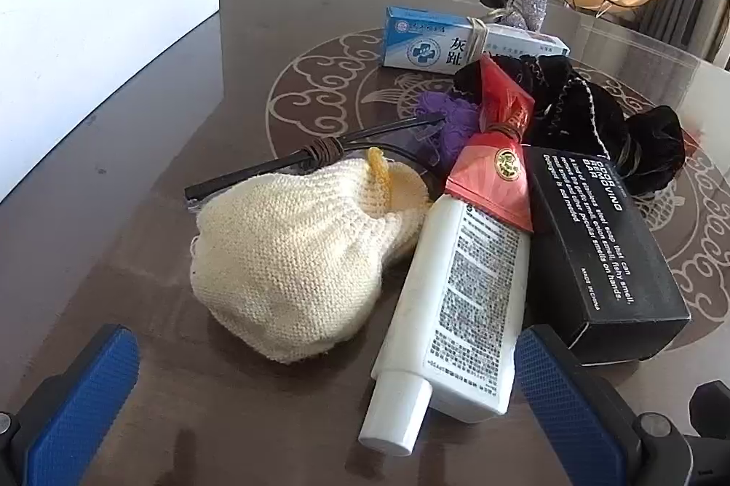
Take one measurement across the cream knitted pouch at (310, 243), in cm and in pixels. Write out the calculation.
Physical span ≈ 5.8 cm
Edges: (290, 174), (340, 342)
Apparent span = √((340 - 290)² + (342 - 174)²) = 175 px
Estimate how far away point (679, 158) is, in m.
0.197
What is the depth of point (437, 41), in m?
0.291
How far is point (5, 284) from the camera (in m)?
0.160
